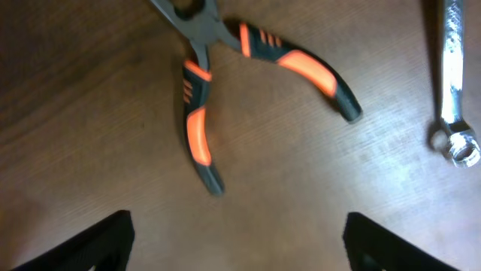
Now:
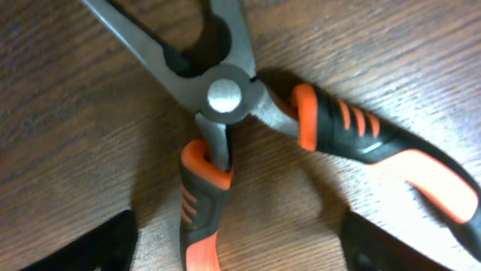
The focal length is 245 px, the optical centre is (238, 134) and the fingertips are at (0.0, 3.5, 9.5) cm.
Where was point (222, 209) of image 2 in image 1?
[206, 95]
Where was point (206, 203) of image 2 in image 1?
[196, 89]
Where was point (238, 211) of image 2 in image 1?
[218, 108]
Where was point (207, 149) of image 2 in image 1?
[197, 60]
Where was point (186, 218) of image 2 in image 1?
[186, 100]
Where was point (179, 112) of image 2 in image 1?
[182, 43]
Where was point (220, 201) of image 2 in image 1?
[204, 87]
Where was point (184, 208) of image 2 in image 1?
[185, 93]
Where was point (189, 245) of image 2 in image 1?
[188, 113]
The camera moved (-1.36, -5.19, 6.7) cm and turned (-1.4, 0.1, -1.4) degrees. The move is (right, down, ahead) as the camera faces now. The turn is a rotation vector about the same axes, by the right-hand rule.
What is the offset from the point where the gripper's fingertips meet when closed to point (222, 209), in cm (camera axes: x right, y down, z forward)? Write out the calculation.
Same point in image 1: (206, 95)
Lens distortion: small
Corrected for the turn = (206, 95) rotated by (1.4, -0.1, 1.4) degrees = (206, 88)
Disparity in y = 88 - 209 = -121 px
Pixels from centre = 88 - 134 = -46 px
Depth = (focal length · move down - pixels from centre · move ahead) / disparity = (245 · (-5.19) - (-46) · 6.7) / (-121) = (-1271.55 - (-308.2)) / (-121) = -963.35 / (-121) = 8.0 cm
Right of the camera = (x - centre x) · depth / focal length = (222 - 238) · 8.0 / 245 = -0.5 cm
Down from the camera = (y - centre y) · depth / focal length = (209 - 134) · 8.0 / 245 = 2.4 cm
Offset = (right, down, depth) - fingertips = (-0.5, 2.4, 8.0) - (0.0, 3.5, 9.5) = (-0.5, -1.1, -1.5) cm
Would the fingertips close on that exact spot? maybe
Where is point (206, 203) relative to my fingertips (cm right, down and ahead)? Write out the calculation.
Same point in image 1: (196, 89)
Lens distortion: small
Corrected for the turn = (196, 89) rotated by (1.4, -0.1, 1.4) degrees = (197, 82)
Disparity in y = 82 - 203 = -121 px
Pixels from centre = 82 - 134 = -52 px
Depth = (focal length · move down - pixels from centre · move ahead) / disparity = (245 · (-5.19) - (-52) · 6.7) / (-121) = (-1271.55 - (-348.4)) / (-121) = -923.15 / (-121) = 7.6 cm
Right of the camera = (x - centre x) · depth / focal length = (206 - 238) · 7.6 / 245 = -1.0 cm
Down from the camera = (y - centre y) · depth / focal length = (203 - 134) · 7.6 / 245 = 2.1 cm
Offset = (right, down, depth) - fingertips = (-1.0, 2.1, 7.6) - (0.0, 3.5, 9.5) = (-1.0, -1.4, -1.9) cm
Would the fingertips close on that exact spot? no
